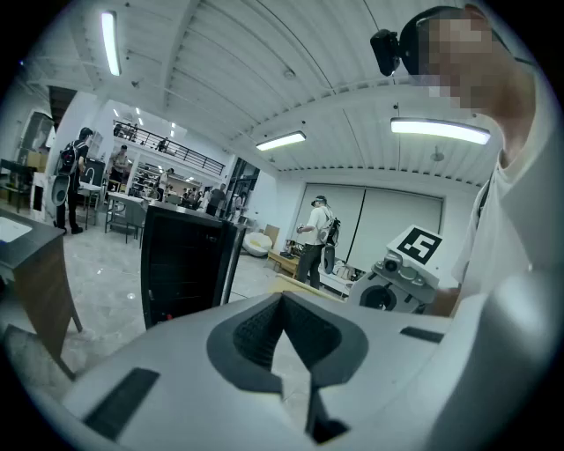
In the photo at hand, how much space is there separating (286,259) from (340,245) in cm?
142.1

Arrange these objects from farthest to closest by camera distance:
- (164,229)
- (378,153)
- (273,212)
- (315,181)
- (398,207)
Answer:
1. (273,212)
2. (315,181)
3. (398,207)
4. (378,153)
5. (164,229)

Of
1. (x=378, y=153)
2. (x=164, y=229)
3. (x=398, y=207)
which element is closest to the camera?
(x=164, y=229)

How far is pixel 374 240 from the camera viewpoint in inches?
107.78

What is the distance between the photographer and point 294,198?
4.098 meters

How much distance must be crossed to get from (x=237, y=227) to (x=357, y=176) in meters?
3.327

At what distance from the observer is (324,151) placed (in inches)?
109.26

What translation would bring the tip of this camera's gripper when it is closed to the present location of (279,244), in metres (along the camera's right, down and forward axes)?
(-0.064, 0.576, 4.124)

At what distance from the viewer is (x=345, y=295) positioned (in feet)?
7.896

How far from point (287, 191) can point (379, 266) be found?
168.29 inches

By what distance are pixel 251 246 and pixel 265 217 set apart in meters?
1.334

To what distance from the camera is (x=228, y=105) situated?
1922 mm

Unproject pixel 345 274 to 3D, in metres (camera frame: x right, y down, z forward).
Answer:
(1.421, 1.112, 2.714)

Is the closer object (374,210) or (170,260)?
(170,260)

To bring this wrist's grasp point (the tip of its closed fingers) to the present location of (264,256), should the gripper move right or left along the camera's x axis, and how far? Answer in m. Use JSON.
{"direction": "left", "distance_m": 0.525}

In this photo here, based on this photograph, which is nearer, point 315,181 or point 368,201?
point 368,201

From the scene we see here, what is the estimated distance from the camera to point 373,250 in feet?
8.934

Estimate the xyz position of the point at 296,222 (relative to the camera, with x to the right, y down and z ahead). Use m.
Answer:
(0.467, -0.078, 4.110)

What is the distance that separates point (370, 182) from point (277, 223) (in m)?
2.962

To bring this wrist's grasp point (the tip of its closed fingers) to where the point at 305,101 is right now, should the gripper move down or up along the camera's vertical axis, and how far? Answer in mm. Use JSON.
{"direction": "up", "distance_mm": 1934}

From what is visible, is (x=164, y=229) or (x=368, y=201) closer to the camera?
(x=164, y=229)

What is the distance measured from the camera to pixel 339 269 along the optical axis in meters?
2.817

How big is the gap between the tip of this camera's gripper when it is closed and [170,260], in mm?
777

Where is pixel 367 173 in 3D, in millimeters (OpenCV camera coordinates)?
(2074, -1240, 2791)

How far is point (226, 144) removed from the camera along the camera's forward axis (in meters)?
3.240

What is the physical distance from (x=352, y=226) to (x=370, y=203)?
0.714 metres

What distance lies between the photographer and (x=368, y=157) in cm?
234.0
